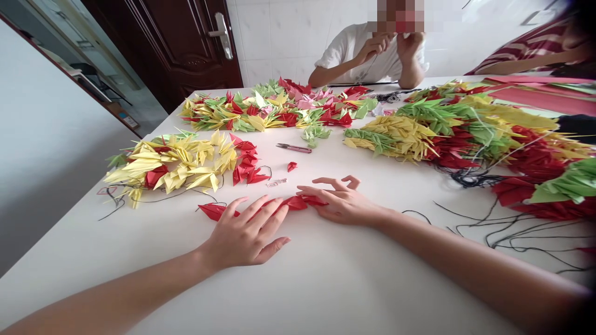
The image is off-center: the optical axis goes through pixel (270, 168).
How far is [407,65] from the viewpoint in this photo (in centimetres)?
59.4

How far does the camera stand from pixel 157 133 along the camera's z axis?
0.553m

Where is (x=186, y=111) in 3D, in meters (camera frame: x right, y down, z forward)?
(-0.329, -0.295, 0.574)

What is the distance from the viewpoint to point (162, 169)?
37.4 cm

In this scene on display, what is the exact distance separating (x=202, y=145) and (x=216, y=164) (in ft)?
0.315

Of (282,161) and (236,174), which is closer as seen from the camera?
(236,174)

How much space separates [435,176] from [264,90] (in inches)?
30.79

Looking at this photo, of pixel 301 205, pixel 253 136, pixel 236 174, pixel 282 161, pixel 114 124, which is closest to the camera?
pixel 301 205

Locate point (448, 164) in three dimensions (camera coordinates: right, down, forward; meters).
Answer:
(0.417, -0.011, 0.344)

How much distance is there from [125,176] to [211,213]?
224mm

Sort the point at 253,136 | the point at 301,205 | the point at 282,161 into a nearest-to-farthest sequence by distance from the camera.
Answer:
the point at 301,205
the point at 282,161
the point at 253,136

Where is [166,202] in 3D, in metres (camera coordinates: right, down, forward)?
(-0.225, 0.098, 0.319)

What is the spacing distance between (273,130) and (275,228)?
400 mm

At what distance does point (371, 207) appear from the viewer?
24.1 centimetres

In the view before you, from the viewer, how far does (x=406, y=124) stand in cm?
33.1

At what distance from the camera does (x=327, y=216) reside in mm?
264

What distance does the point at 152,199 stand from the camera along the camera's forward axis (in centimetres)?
32.4

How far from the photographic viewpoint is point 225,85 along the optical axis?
1439 mm

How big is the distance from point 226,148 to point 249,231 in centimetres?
28.5

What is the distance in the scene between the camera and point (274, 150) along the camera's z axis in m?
0.423

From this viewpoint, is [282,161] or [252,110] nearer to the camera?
[282,161]

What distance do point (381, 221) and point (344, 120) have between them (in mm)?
411
